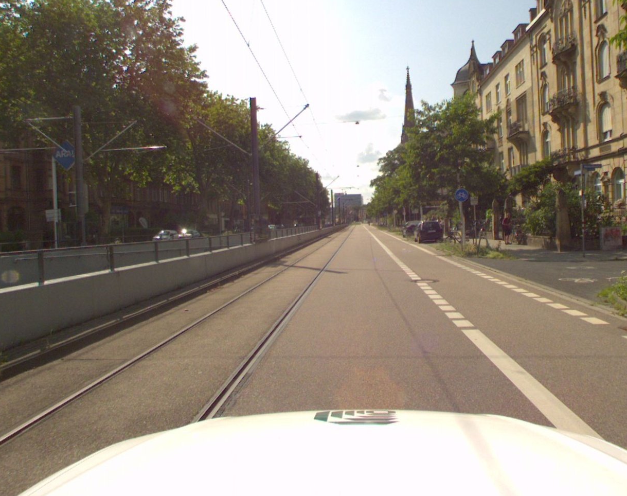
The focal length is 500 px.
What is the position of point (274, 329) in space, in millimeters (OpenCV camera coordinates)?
(-552, 1192, 7634)

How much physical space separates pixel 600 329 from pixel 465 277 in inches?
271

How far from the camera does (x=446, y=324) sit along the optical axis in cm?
725

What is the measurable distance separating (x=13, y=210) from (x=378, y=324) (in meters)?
52.1

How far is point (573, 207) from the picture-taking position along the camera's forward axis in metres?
21.4

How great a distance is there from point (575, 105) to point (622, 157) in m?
5.99

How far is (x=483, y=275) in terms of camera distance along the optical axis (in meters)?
13.9

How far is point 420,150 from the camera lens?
25182 mm

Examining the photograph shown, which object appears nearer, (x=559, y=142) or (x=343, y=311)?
(x=343, y=311)

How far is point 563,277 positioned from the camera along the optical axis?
41.1 ft

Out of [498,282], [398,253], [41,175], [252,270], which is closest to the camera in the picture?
[498,282]

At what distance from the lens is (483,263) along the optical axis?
17181 millimetres

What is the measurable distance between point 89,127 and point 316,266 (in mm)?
22526

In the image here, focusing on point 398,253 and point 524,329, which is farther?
point 398,253

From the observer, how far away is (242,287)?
12.8 metres

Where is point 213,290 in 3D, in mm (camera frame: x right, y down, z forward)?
(-2396, 1020, 12494)

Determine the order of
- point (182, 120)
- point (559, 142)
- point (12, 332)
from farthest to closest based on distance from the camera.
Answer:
point (182, 120), point (559, 142), point (12, 332)

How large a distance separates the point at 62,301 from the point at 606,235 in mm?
20037

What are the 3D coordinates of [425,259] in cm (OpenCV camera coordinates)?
(472, 44, 2051)

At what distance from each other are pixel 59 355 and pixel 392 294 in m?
6.32

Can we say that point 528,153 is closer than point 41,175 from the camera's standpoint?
Yes

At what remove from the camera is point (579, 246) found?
66.6ft

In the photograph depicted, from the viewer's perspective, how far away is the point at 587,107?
29.3 metres
